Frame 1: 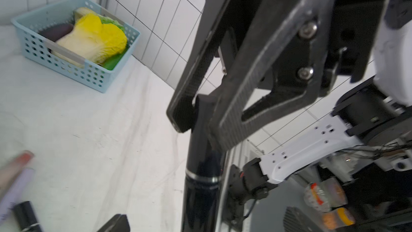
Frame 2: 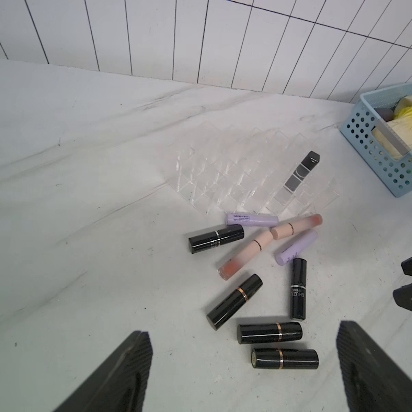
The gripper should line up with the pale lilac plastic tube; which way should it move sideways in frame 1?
left
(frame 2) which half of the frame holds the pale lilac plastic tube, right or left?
right
